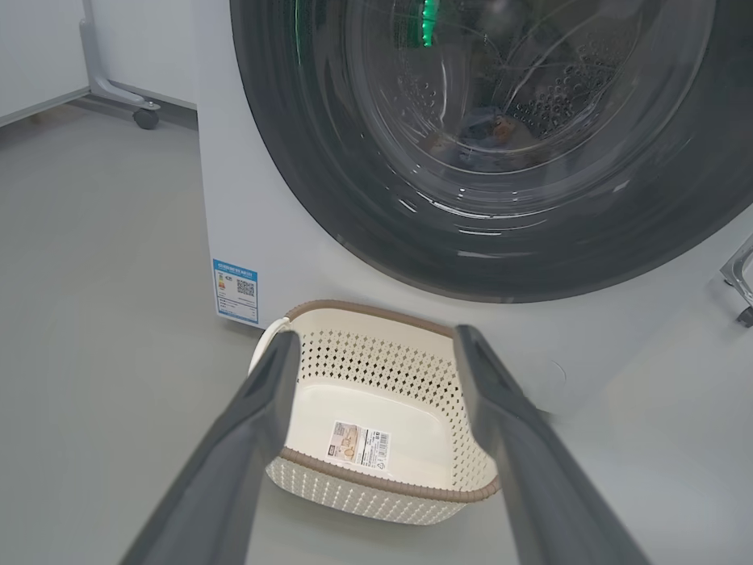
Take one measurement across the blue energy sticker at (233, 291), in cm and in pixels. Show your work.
Physical size ≈ 5.5 cm
Endpoints: (216, 292), (257, 291)
Size in the image = sqrt((257 - 216)^2 + (292 - 291)^2) = 41 px
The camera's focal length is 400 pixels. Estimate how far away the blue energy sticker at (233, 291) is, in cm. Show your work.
Depth = focal length * physical size / size in the image = 400 * 5.5 / 41 = 53.7 cm
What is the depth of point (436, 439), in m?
0.522
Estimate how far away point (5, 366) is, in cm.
43.4
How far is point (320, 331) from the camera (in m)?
0.525
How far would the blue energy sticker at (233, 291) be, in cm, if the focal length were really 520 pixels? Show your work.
Depth = focal length * physical size / size in the image = 520 * 5.5 / 41 = 69.8 cm
